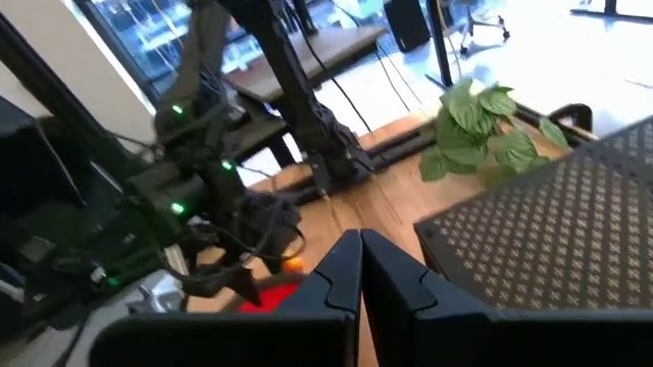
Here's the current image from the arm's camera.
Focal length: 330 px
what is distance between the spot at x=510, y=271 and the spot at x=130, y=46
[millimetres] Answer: Looks like 4106 millimetres.
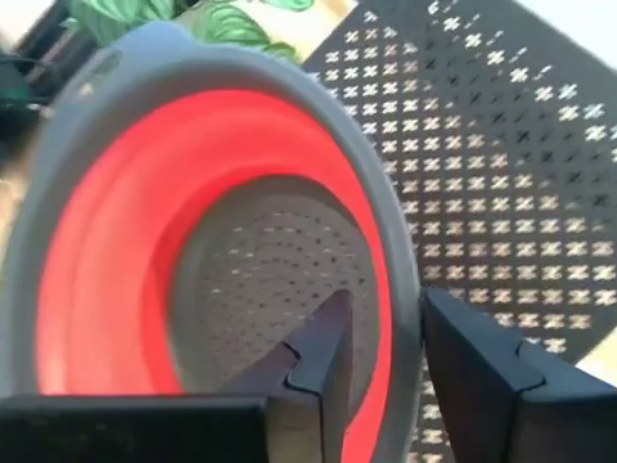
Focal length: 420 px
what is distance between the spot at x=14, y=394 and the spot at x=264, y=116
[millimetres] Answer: Looks like 155 millimetres.
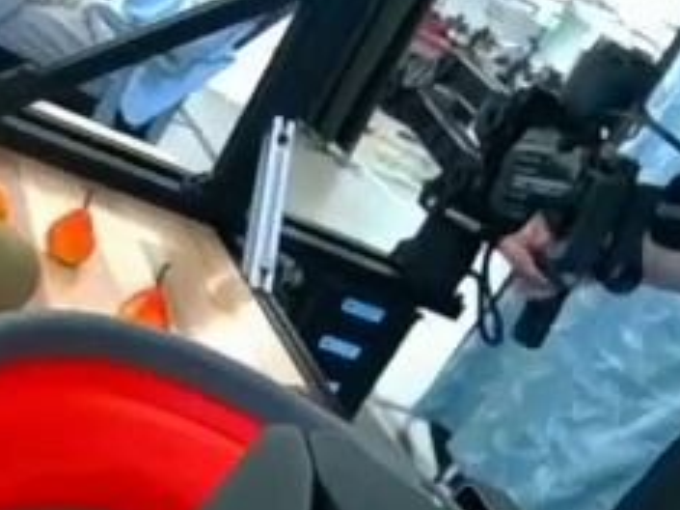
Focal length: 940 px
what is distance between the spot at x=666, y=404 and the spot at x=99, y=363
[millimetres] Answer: Looks like 3337 millimetres.
